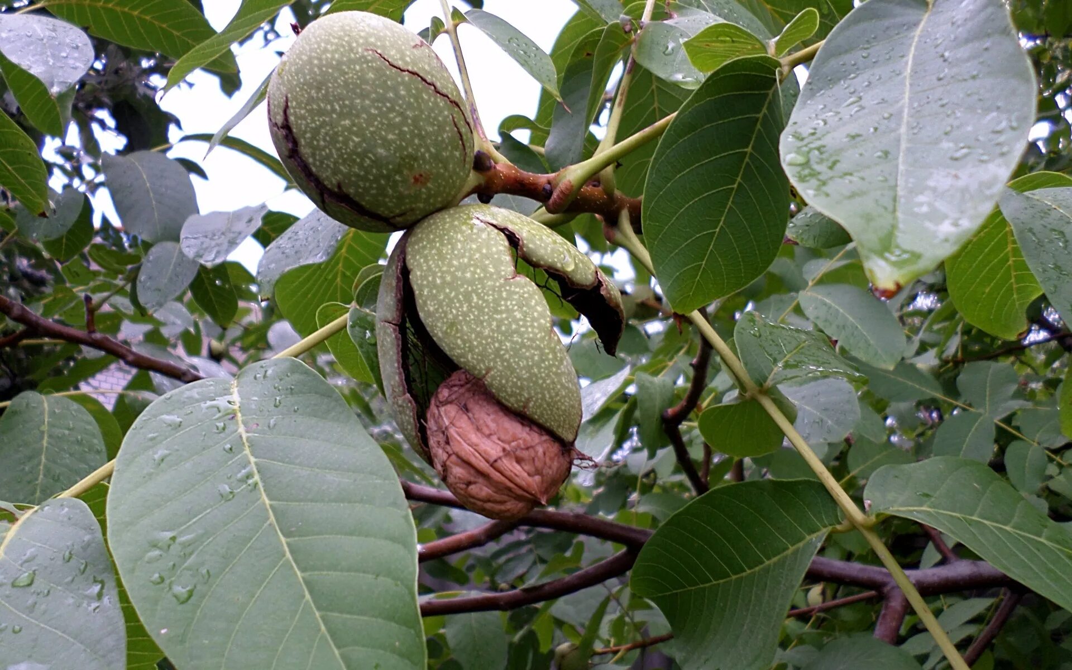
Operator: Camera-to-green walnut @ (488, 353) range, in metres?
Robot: It's 0.222 m away.
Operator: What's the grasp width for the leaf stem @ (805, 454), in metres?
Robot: About 0.003 m, judging by the image.
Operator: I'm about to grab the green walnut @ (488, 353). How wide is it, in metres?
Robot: roughly 0.052 m
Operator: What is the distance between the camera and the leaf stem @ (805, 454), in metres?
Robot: Close to 0.256 m.
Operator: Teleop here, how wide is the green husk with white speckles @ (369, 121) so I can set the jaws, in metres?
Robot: About 0.049 m.
